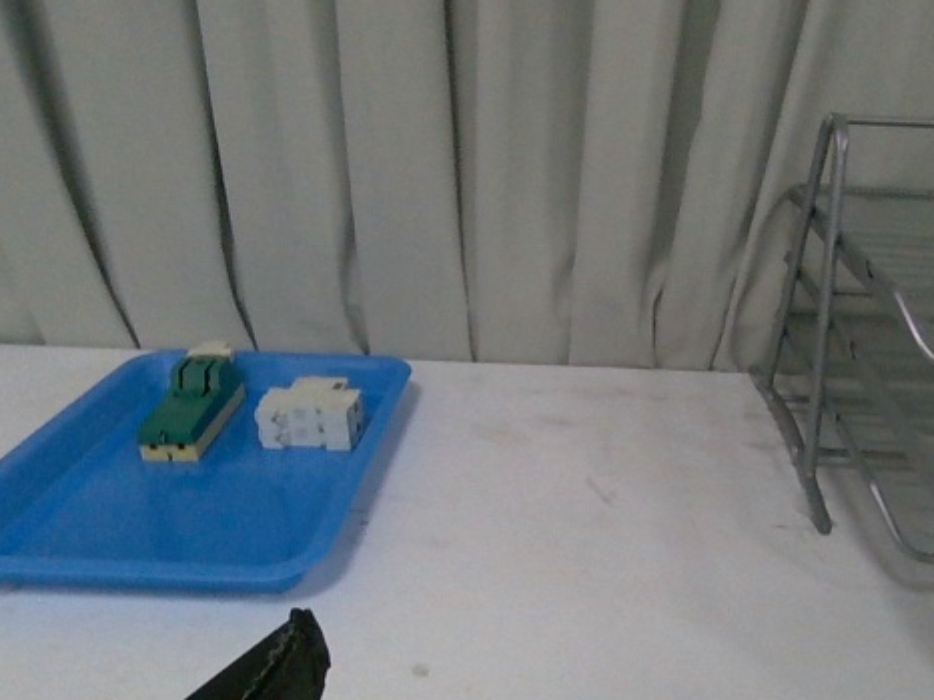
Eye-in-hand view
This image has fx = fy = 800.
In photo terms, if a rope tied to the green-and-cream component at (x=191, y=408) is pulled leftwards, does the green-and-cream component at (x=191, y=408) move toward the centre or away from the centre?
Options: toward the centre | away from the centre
away from the centre
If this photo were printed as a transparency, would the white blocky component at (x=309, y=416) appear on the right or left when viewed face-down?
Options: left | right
right
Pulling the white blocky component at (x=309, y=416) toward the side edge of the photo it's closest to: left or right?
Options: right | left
left
